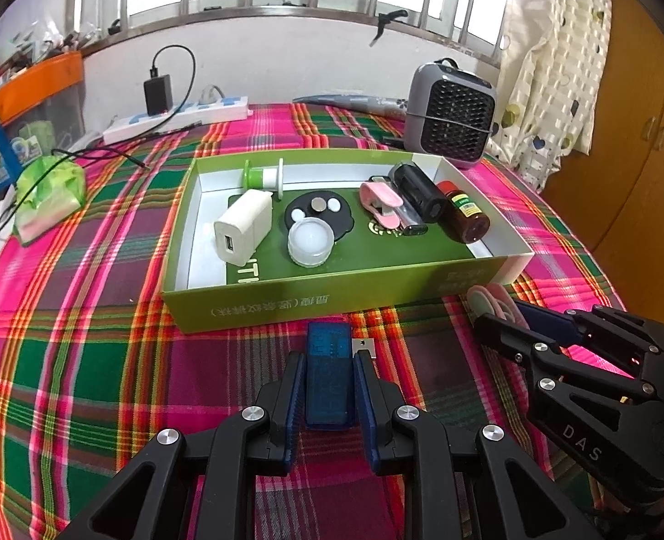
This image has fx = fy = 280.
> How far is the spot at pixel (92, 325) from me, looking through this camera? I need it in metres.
0.126 metres or so.
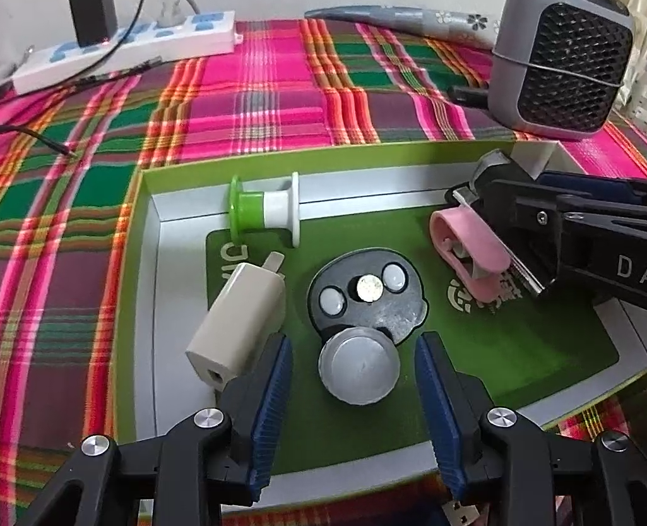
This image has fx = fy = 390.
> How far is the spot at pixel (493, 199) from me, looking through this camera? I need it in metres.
0.155 metres or so.
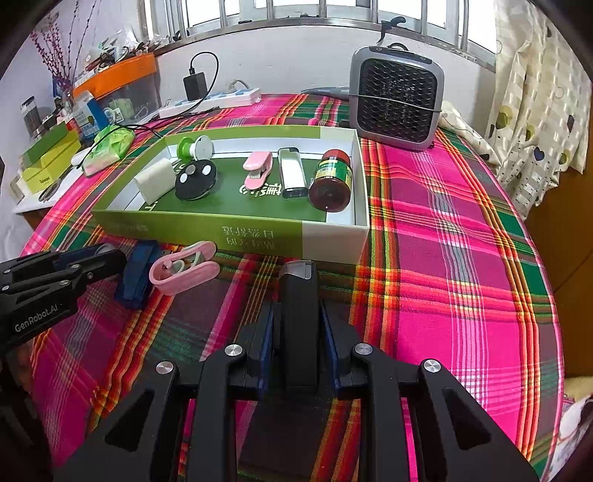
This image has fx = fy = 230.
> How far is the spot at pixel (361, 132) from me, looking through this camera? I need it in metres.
0.253 metres or so.
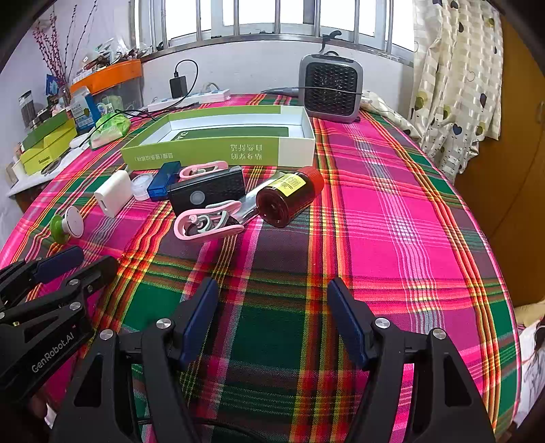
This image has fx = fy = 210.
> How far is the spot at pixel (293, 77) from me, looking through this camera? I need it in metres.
0.586 metres or so.
